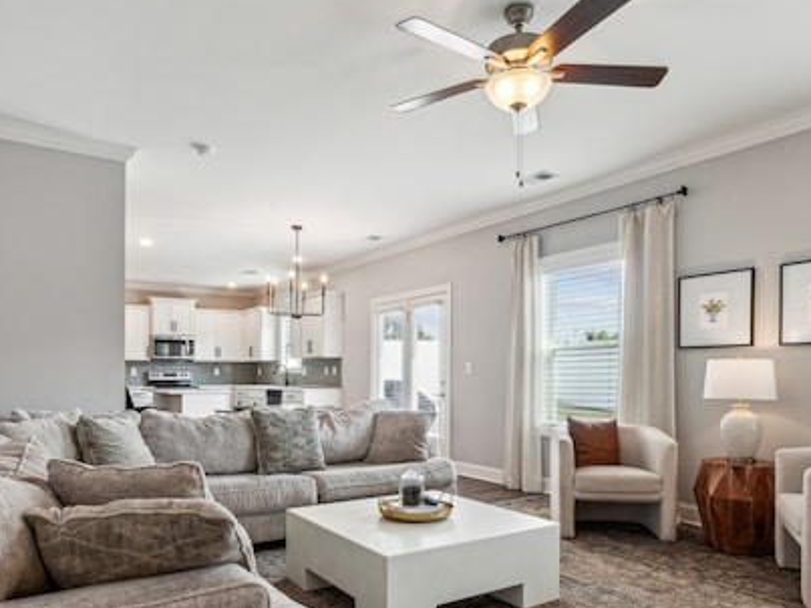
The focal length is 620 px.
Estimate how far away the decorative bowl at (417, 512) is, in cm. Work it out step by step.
Edges: (377, 506), (451, 512)
True span ≈ 35.7 cm
Apparent span = √((451 − 377)² + (512 − 506)²) = 74 px
Depth = focal length × true span ÷ apparent span = 620 × 35.7 ÷ 74 = 299.1 cm
